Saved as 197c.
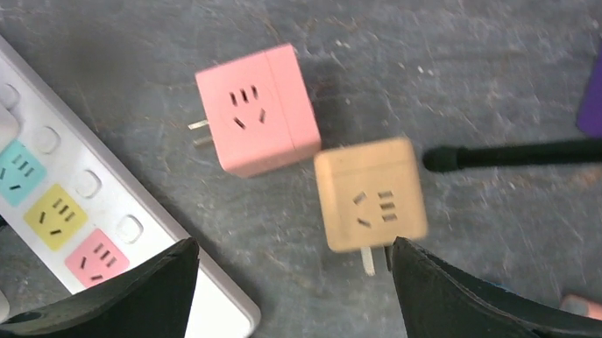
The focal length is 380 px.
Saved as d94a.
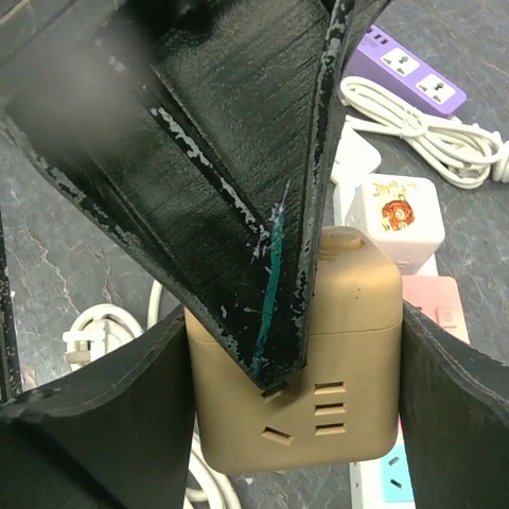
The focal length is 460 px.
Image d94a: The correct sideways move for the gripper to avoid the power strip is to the left.
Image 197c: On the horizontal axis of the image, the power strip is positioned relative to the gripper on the left.
